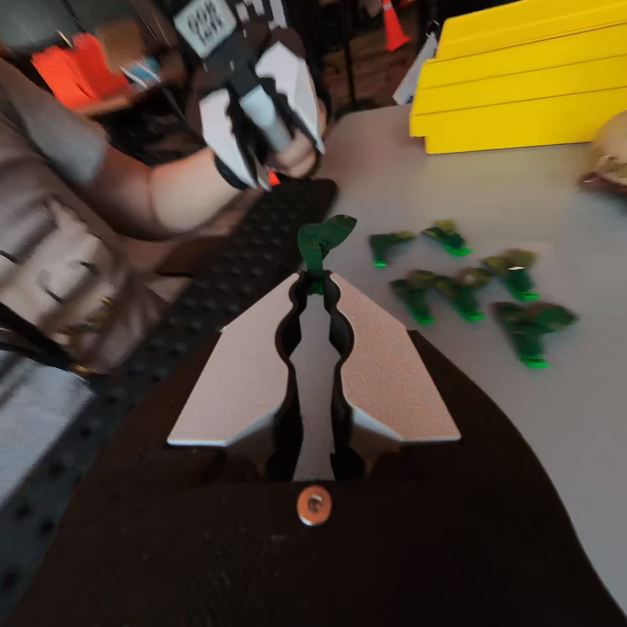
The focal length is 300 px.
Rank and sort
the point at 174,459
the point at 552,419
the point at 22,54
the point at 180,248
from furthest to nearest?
the point at 22,54 > the point at 180,248 > the point at 552,419 > the point at 174,459

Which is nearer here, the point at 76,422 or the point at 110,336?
the point at 76,422

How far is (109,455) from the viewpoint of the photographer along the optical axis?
64mm

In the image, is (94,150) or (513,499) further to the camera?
(94,150)

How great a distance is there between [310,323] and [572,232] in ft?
0.728

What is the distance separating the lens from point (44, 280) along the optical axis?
253mm

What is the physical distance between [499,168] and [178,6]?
32.1cm

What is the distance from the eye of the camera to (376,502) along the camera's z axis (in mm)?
52

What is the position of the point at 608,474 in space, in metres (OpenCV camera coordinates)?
(0.135, 0.073, 0.136)

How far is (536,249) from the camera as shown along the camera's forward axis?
0.746 ft

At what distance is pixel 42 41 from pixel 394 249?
516.2 cm

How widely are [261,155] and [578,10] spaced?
1.495 ft

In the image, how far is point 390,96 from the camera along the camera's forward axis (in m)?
2.693

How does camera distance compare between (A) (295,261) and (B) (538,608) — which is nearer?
(B) (538,608)

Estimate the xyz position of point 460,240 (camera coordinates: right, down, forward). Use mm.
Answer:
(121, -61, 237)

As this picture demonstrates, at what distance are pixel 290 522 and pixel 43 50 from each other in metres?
4.746

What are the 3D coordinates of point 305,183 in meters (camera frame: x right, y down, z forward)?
(-0.010, -0.165, 0.363)

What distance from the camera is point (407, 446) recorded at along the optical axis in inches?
2.53

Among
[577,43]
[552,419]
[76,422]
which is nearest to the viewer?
[552,419]

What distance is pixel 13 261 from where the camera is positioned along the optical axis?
0.240 meters

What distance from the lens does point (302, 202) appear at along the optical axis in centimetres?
32.8

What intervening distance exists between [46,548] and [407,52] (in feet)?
17.143

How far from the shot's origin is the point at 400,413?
7.1cm
